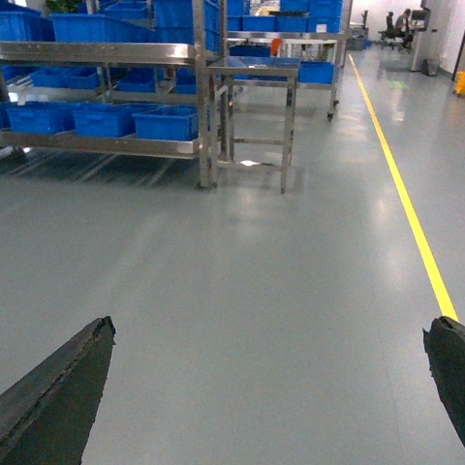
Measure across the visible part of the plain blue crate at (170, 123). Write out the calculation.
Real span: about 38.7 cm
Endpoints: (136, 123), (198, 123)
Apparent span = 198 - 136 = 62 px
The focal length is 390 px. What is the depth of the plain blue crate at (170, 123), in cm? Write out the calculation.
Depth = focal length * real span / apparent span = 390 * 38.7 / 62 = 243.4 cm
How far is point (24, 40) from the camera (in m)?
2.27
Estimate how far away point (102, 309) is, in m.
1.61
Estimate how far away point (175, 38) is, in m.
2.54
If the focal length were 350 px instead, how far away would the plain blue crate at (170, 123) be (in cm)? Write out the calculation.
Depth = focal length * real span / apparent span = 350 * 38.7 / 62 = 218.5 cm
